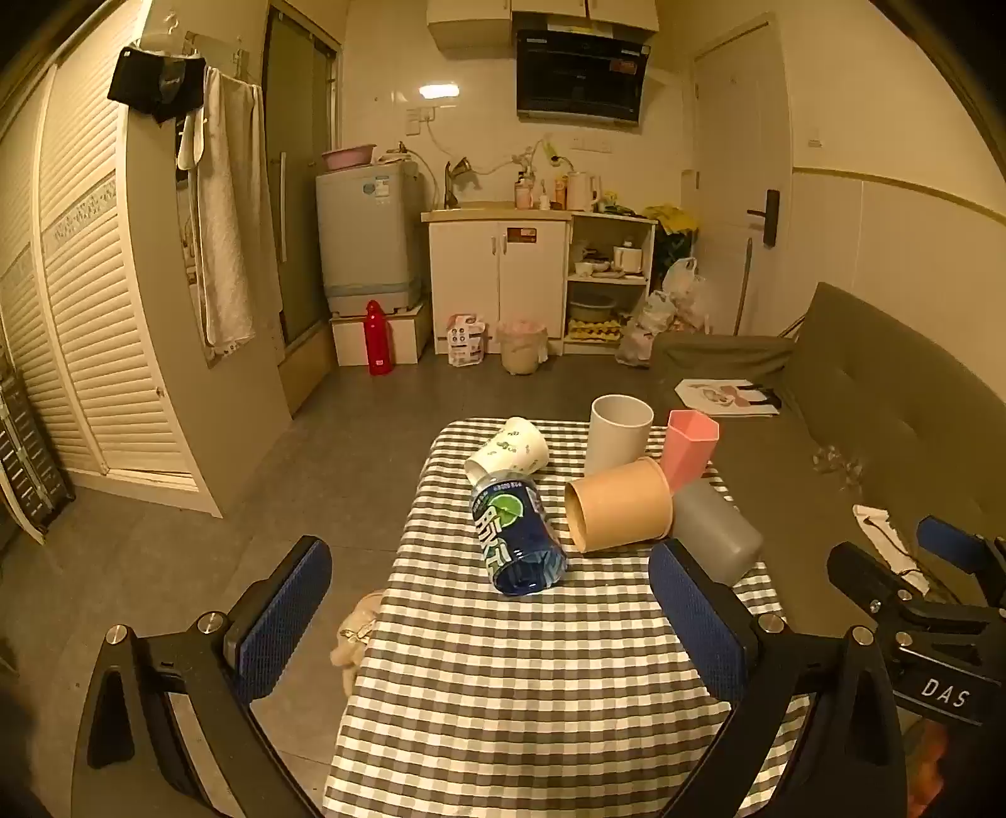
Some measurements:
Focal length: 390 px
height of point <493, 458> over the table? 54 millimeters
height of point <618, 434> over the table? 89 millimeters
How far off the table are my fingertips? 206 millimeters
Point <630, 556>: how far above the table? 0 millimeters
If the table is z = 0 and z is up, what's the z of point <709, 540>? 49 millimeters
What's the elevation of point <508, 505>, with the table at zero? 64 millimeters
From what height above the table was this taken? 305 millimeters
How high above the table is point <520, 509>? 65 millimeters
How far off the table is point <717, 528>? 59 millimeters
